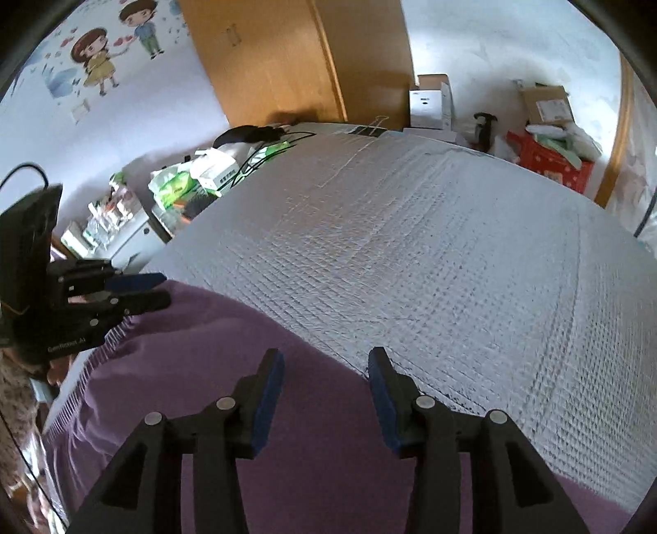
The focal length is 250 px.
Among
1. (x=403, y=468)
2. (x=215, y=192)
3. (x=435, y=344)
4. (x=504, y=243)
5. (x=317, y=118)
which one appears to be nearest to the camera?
(x=403, y=468)

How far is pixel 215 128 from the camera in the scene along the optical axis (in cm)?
107.7

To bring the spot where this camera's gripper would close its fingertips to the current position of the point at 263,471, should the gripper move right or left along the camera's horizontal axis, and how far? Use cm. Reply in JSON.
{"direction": "left", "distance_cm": 3.1}

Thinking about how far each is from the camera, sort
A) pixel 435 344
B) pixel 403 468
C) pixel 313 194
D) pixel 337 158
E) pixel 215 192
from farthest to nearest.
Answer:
pixel 215 192, pixel 337 158, pixel 313 194, pixel 435 344, pixel 403 468

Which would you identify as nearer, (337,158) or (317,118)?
(337,158)

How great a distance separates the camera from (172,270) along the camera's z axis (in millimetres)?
217

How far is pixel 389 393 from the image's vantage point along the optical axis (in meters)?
0.08

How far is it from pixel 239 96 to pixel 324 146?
3.209ft

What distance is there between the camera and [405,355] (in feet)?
0.41

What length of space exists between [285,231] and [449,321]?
143mm

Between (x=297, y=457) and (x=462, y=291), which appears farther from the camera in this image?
(x=462, y=291)

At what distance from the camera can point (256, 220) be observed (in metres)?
0.23

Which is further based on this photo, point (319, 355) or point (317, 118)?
point (317, 118)

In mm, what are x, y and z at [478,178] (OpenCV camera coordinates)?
(146, -104, 192)

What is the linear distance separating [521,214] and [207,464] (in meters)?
0.25

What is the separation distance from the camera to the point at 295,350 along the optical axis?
13.5cm

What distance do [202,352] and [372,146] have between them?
0.28 meters

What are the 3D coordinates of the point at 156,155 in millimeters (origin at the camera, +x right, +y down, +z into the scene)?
(-850, -665, 918)

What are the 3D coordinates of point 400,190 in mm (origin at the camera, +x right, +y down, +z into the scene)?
(65, -85, 202)

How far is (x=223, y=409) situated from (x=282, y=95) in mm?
1002

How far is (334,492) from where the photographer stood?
8.6 cm

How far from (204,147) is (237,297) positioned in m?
1.34

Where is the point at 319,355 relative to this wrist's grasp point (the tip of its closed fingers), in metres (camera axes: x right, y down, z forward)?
(-0.005, 0.000, 0.003)

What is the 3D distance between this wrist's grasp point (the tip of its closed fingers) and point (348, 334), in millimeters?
18

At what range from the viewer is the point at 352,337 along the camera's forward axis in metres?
0.14

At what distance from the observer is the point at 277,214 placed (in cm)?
22.1

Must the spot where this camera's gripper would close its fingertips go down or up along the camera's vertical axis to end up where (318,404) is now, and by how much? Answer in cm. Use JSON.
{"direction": "down", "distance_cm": 2.1}
